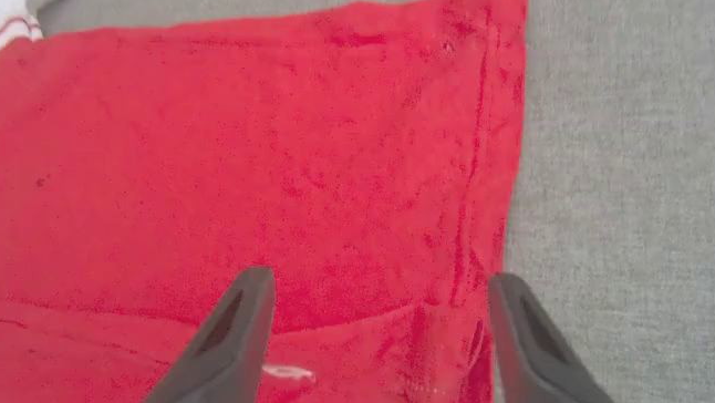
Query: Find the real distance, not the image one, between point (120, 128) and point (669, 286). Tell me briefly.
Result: distance from point (120, 128) to point (669, 286) is roughly 24.8 centimetres
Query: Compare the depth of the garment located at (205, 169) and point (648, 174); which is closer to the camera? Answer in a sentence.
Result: Looking at the garment located at (205, 169) and point (648, 174), what sits nearer the lens is point (648, 174).
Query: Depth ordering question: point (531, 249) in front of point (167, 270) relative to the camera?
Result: Yes.
